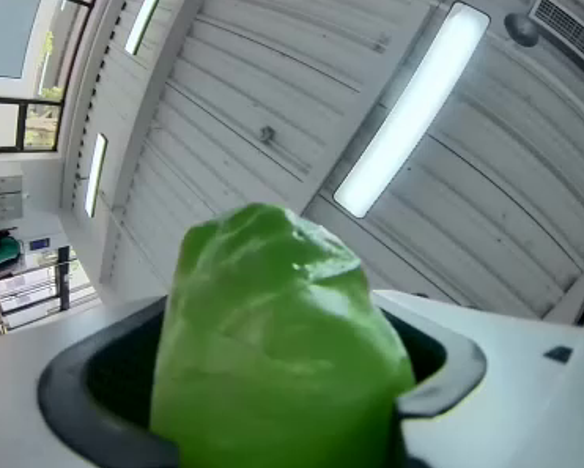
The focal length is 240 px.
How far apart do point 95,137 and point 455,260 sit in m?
4.597

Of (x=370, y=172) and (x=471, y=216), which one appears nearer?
(x=370, y=172)

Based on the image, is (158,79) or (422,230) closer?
(422,230)

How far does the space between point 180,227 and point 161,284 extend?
0.960 metres

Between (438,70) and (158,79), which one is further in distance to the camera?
(158,79)

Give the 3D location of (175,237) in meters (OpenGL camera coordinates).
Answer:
(-1.245, -0.067, -2.406)

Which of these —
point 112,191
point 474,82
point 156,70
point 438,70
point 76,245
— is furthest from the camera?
point 76,245

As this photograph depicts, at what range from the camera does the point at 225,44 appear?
1564 mm

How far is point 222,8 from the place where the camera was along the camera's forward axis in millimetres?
1459

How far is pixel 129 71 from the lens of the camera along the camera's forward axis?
6.936ft

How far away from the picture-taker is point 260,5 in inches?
53.09

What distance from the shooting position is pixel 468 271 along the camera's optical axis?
1423mm

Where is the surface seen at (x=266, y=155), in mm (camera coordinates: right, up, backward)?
(-186, 594, -1726)

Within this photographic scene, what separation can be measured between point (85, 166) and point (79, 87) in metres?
1.343

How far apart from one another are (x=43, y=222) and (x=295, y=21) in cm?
569.3

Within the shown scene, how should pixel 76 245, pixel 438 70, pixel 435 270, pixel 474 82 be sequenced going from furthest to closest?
pixel 76 245
pixel 435 270
pixel 474 82
pixel 438 70

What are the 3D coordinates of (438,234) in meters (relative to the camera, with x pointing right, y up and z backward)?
(0.930, -0.028, -1.437)

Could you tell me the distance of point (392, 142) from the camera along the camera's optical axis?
3.433 ft

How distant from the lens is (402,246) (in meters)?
1.548

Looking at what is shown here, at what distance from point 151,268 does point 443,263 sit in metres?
2.978

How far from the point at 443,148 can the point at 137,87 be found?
122.66 inches

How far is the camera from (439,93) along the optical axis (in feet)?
2.925

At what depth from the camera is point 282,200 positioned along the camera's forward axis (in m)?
1.788
